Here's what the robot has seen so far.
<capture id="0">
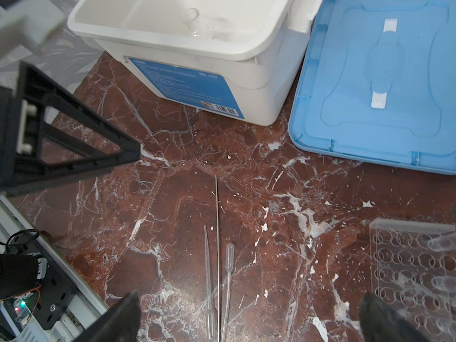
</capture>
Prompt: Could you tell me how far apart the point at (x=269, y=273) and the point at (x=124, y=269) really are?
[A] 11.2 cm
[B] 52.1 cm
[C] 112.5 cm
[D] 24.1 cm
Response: D

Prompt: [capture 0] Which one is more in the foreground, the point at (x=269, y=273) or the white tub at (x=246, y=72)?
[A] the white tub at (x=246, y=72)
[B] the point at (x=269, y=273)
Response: A

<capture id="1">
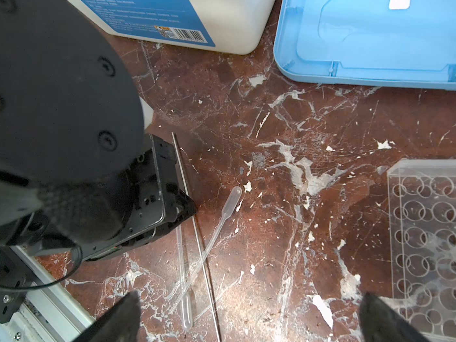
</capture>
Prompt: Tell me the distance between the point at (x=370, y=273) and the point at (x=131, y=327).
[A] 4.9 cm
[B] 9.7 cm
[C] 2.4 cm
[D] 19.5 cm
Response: D

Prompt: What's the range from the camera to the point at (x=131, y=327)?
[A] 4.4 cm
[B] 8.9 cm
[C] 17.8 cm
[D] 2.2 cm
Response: B

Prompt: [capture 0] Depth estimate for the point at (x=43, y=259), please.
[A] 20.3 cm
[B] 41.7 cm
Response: B

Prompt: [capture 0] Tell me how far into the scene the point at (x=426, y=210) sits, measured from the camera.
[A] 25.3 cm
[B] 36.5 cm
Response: A

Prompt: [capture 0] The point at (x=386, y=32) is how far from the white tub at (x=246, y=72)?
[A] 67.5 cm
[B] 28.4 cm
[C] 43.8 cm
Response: B

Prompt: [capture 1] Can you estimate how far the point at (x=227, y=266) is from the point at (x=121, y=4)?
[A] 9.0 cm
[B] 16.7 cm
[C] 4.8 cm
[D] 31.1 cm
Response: D

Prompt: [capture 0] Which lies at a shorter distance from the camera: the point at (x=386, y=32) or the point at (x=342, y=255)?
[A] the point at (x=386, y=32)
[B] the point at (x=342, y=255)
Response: B

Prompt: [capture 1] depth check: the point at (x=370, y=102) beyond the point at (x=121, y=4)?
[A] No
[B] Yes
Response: A

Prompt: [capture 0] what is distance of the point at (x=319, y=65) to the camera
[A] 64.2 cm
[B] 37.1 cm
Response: B

